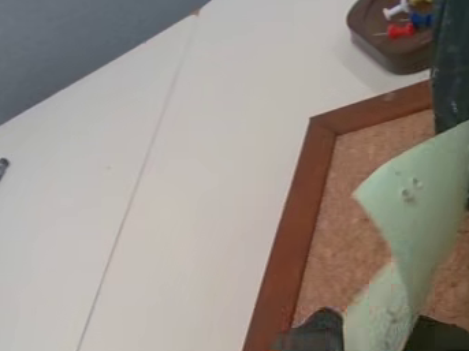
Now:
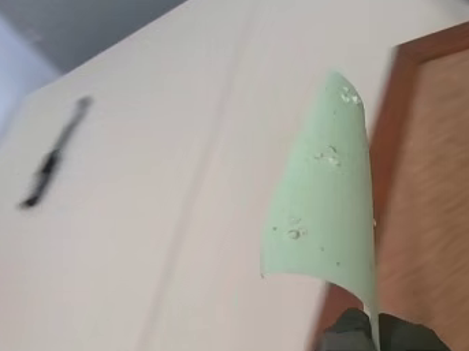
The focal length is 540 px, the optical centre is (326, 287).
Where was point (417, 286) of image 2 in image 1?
out of view
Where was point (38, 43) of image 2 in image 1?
out of view
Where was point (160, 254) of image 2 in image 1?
[68, 338]
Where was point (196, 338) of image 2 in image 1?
out of view
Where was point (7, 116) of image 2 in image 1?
out of view
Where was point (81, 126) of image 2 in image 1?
out of view
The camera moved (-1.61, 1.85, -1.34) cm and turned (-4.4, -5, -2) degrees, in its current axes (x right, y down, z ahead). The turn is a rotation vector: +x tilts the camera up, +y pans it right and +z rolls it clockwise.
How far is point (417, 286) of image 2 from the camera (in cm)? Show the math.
Match in image 1: out of view, so can't triangulate
Depth: about 18.5 cm
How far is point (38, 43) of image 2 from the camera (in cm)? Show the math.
Match in image 1: out of view, so can't triangulate
Depth: about 69.1 cm
